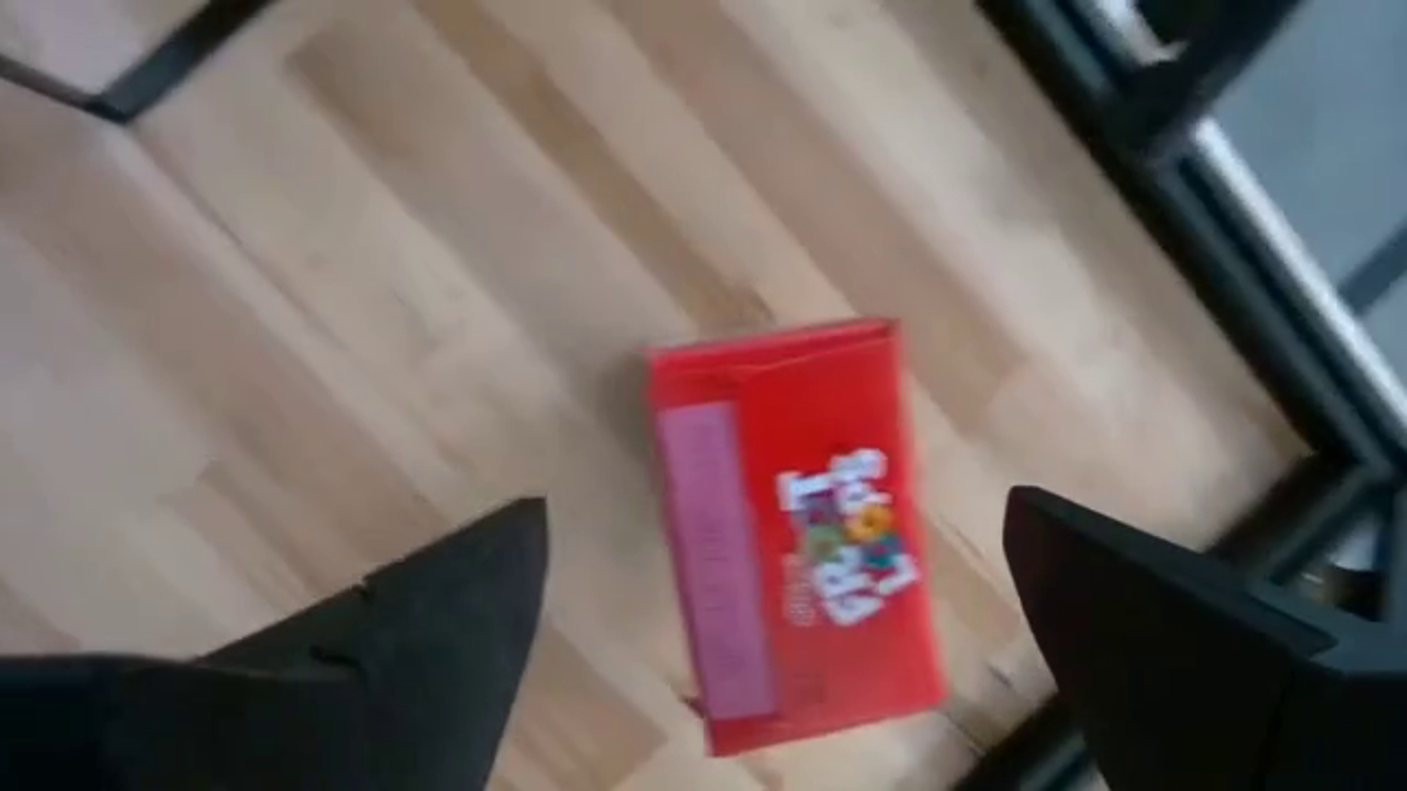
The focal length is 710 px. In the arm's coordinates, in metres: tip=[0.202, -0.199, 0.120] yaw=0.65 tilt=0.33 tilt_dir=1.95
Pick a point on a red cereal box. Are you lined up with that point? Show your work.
Red cereal box: at (796, 526)
Going straight down, the gripper lands at: (776, 504)
Gap right in the image ≈ 0.004 m
Gap up in the image ≈ -0.003 m
Image right, in the arm's axes = (cos(yaw), sin(yaw)) = (cos(0.65), sin(0.65)) = (0.796, 0.605)
Image up, in the arm's axes = (-sin(yaw), cos(yaw)) = (-0.605, 0.796)
Move = gap right × image right + gap up × image up = 0.004 × (0.796, 0.605) + (-0.003) × (-0.605, 0.796) = (0.005, 0.000) m
Goal = tip + move = (0.202, -0.199) + (0.005, 0.000) = (0.207, -0.199) m
Length of the move = √(0.005² + 0.000²) = 0.005 m
Lined up (within 0.02 m)? 0.005 < 0.02, so yes
